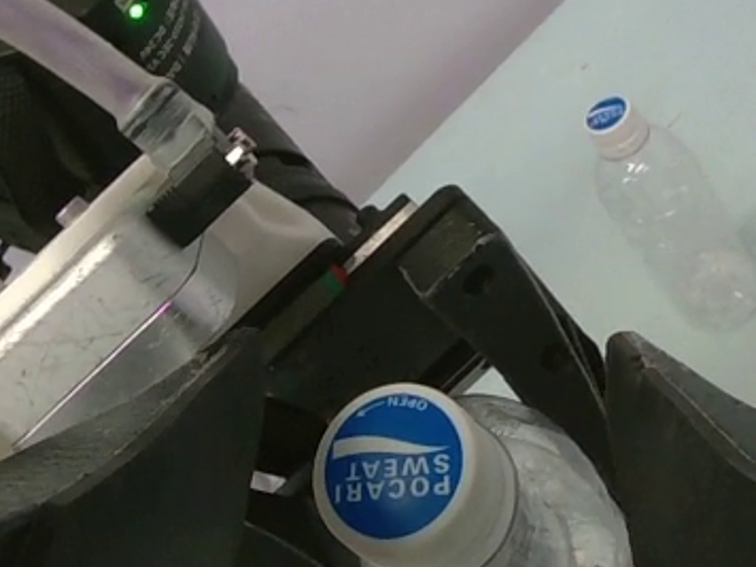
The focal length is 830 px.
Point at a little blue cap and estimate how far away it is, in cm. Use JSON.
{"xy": [614, 124], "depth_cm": 45.9}
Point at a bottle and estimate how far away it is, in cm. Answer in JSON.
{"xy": [483, 523], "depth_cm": 14.3}
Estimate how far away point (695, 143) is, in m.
0.697
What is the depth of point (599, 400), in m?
0.199
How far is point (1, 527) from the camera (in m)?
0.063
